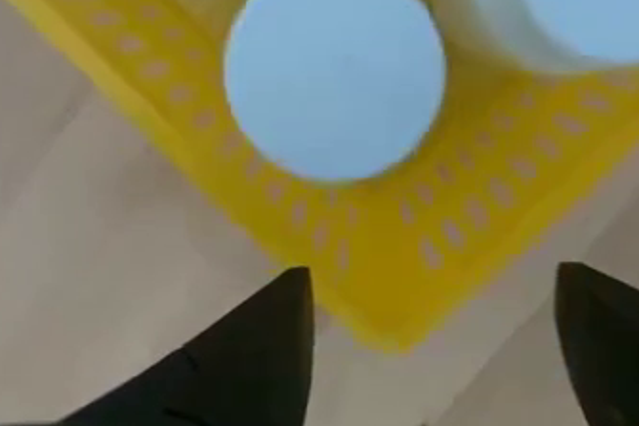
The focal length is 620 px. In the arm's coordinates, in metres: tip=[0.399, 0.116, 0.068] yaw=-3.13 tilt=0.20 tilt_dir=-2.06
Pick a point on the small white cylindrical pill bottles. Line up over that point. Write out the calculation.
Small white cylindrical pill bottles: pixel (334, 71)
Going straight down, the gripper lands at: (401, 231)
Gap right in the picture ≈ -0.016 m
Gap up in the picture ≈ 0.037 m
Picture right, in the arm's axes = (cos(yaw), sin(yaw)) = (cos(-3.13), sin(-3.13)) = (-1.000, -0.012)
Picture up, in the arm's axes = (-sin(yaw), cos(yaw)) = (0.012, -1.000)
Move = gap right × picture right + gap up × picture up = -0.016 × (-1.000, -0.012) + 0.037 × (0.012, -1.000) = (0.016, -0.037) m
New position = tip + move = (0.399, 0.116) + (0.016, -0.037) = (0.415, 0.079) m
Distance to move = √(0.016² + (-0.037)²) = 0.040 m
Lined up before moving (within 0.02 m)? 0.040 ≥ 0.02, so no
